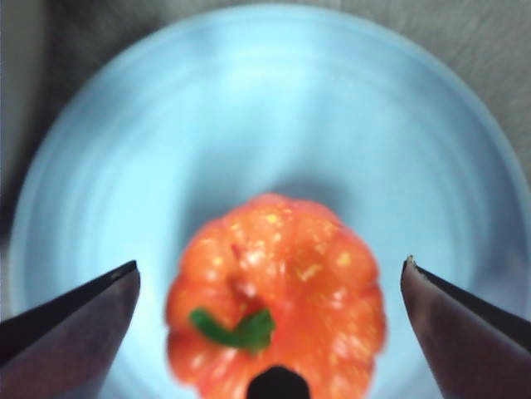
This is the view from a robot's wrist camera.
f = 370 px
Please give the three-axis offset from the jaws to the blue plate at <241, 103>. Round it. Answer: left: 1 centimeter; up: 5 centimeters; forward: 6 centimeters
